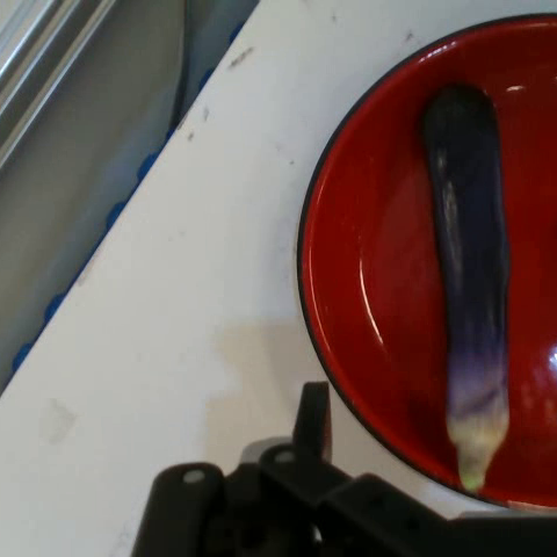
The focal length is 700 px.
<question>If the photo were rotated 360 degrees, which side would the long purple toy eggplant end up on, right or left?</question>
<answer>right</answer>
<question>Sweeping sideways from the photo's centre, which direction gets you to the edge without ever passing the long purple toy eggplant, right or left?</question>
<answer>left</answer>
